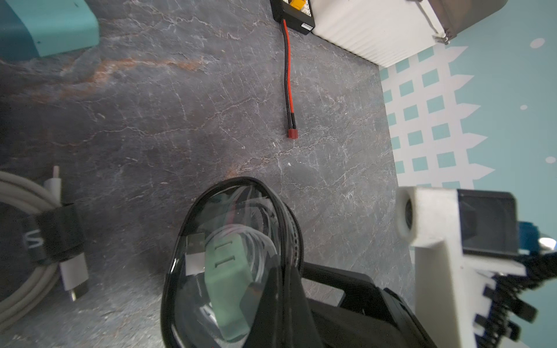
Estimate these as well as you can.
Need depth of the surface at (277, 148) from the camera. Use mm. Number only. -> 228
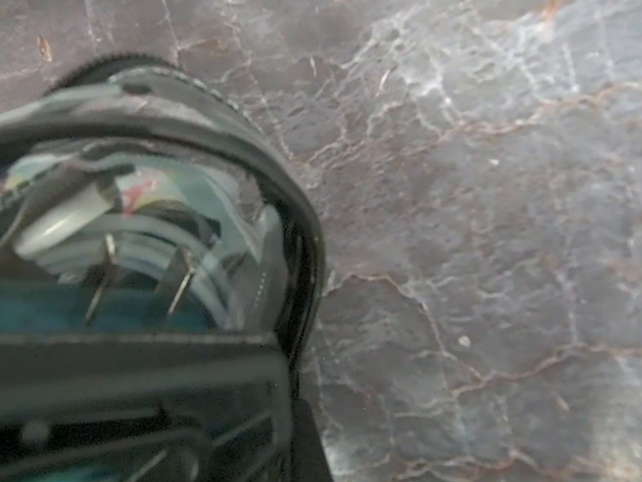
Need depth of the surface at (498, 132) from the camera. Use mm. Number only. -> 95
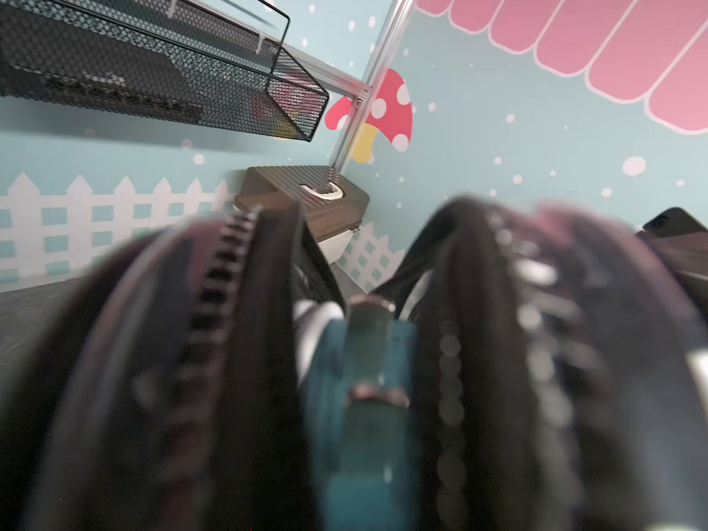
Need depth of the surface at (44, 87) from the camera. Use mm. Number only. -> 251
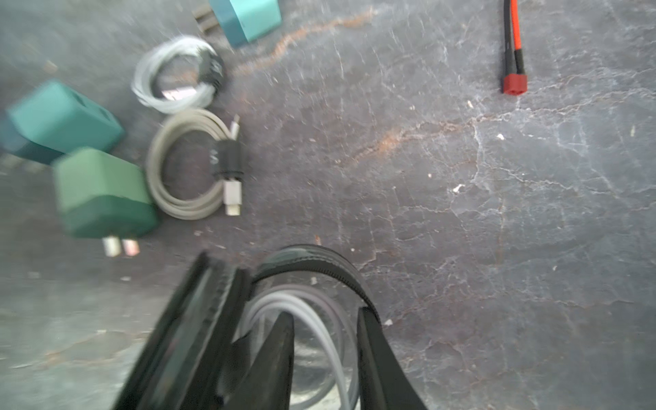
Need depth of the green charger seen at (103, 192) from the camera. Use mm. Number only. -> 130
